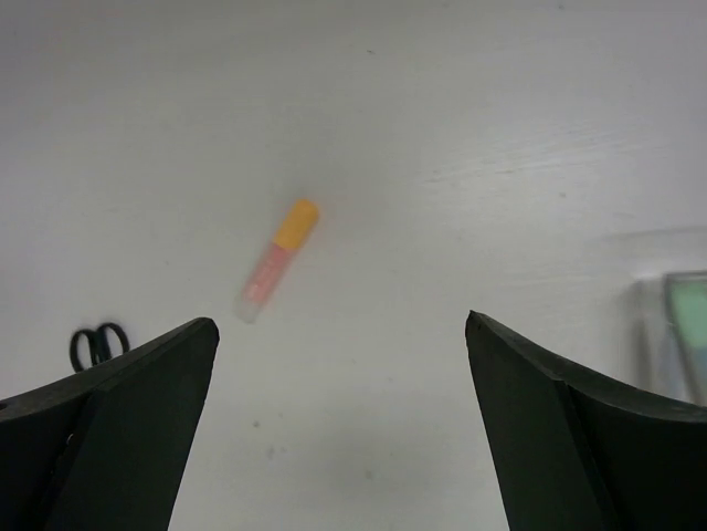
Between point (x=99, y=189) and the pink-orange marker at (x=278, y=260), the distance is 20.9 centimeters.
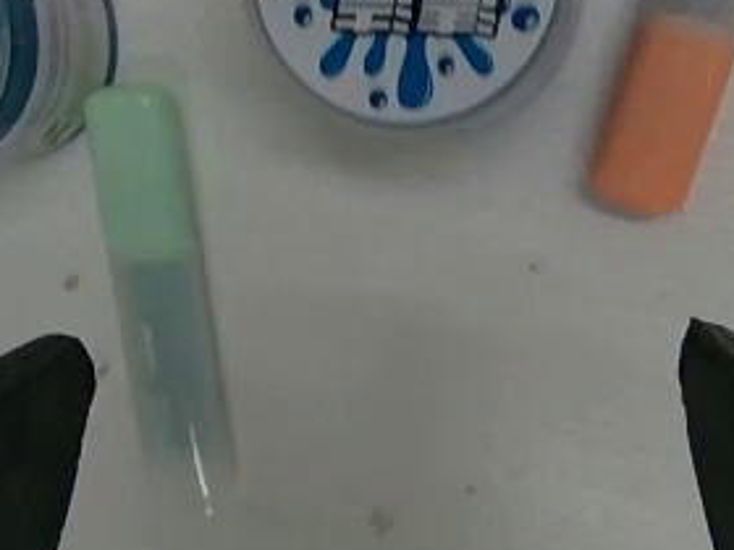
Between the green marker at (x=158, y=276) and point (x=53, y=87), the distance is 5.7 centimeters.
